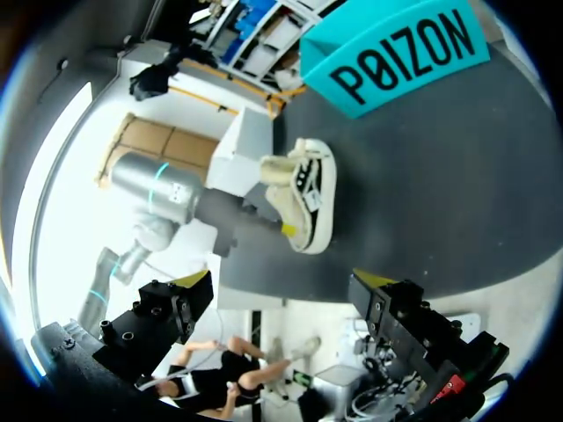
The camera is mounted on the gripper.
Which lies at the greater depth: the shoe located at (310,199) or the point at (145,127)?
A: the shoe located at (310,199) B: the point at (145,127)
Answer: B
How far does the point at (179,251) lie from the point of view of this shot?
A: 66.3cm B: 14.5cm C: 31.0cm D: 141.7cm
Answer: D
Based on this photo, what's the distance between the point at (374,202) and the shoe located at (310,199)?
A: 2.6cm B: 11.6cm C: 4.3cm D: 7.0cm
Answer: B
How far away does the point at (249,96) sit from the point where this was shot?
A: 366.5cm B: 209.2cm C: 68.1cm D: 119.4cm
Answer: B
